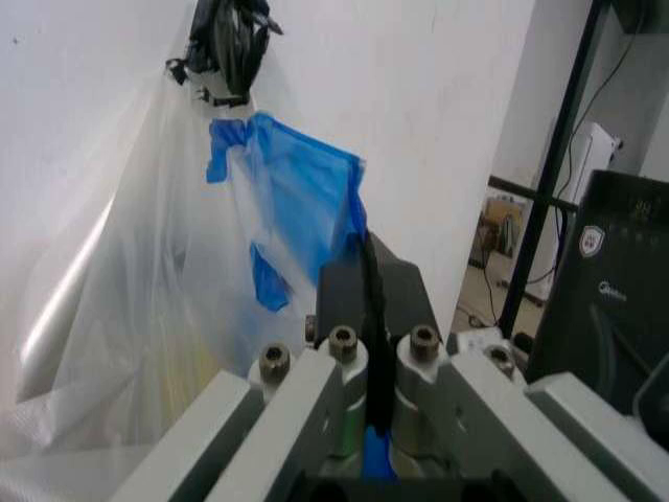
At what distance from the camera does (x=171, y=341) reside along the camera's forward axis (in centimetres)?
29.9

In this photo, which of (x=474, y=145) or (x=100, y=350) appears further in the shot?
(x=474, y=145)

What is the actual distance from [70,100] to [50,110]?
0.012m

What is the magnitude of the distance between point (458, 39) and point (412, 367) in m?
0.476

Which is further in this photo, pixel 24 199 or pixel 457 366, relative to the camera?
pixel 24 199

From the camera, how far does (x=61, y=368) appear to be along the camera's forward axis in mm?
232

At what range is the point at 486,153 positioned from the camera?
1.924 feet

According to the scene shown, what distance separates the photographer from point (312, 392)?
7.1 cm

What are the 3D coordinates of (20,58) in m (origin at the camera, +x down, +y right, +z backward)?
(-0.092, -0.195, -0.209)

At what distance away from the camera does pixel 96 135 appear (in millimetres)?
242

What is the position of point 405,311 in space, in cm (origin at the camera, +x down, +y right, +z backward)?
(1.2, 2.1, -9.8)

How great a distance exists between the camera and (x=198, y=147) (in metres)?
0.282

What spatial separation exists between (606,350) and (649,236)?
0.507ft

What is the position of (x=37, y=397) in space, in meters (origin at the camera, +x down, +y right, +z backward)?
(0.071, -0.196, -0.221)

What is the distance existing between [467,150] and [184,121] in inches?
17.31

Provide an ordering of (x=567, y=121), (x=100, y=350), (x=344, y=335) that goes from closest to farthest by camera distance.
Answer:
(x=344, y=335) → (x=100, y=350) → (x=567, y=121)

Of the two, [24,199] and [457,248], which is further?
[457,248]

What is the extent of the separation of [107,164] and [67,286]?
7.7 centimetres

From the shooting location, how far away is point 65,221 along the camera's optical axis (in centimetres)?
24.3

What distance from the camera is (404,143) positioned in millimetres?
446

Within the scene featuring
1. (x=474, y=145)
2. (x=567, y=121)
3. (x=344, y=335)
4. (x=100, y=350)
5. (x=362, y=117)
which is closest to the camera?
(x=344, y=335)

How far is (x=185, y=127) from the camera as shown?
0.873ft

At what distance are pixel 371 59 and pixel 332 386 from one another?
0.358 m
